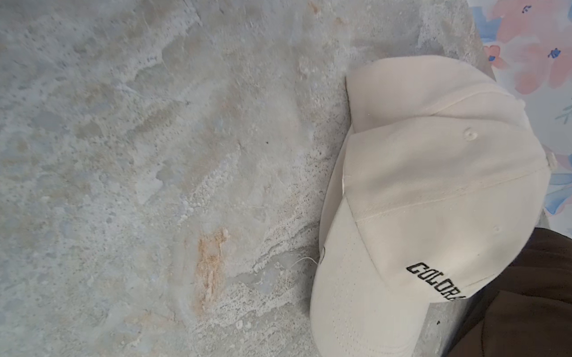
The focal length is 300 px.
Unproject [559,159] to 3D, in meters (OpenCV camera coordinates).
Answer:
(0.454, -0.030, 0.458)

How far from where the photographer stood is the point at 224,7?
0.217 m

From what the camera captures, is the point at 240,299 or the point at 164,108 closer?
the point at 164,108

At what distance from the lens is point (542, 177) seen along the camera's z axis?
0.646ft

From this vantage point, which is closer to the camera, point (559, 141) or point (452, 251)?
point (452, 251)

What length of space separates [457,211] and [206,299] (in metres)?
0.182

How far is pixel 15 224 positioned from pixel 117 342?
80 mm

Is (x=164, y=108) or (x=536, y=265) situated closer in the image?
(x=164, y=108)

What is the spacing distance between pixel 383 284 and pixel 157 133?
0.645 feet

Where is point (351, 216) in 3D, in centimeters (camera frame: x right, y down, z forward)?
(5.2, 2.9, 22.9)

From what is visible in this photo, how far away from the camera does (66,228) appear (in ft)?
0.566

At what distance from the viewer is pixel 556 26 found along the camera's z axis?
34.8cm

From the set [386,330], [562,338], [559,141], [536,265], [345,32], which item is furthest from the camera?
[559,141]

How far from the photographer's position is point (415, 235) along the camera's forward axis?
20.9 cm

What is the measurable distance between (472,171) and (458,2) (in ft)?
0.843

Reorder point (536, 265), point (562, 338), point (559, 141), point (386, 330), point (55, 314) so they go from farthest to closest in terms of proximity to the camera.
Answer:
point (559, 141) > point (536, 265) > point (562, 338) > point (386, 330) > point (55, 314)

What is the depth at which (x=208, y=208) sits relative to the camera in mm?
209

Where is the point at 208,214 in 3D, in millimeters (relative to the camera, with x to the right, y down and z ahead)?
(-52, 24, 209)

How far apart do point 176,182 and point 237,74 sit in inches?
3.19

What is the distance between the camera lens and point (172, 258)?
197mm

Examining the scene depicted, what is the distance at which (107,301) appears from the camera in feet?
0.589

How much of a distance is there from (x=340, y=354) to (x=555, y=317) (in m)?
0.287

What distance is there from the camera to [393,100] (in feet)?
0.777
